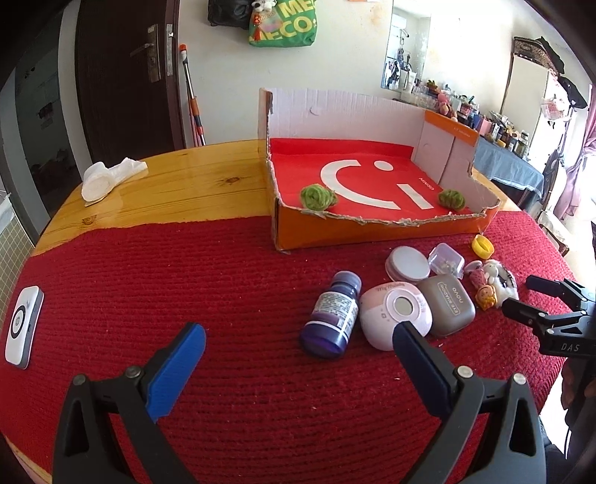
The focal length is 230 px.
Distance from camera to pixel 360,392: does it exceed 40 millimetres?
yes
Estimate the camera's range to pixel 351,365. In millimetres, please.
122 millimetres
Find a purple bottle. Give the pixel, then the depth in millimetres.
333,317, 122 millimetres
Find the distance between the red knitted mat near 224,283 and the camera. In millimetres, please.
156 millimetres
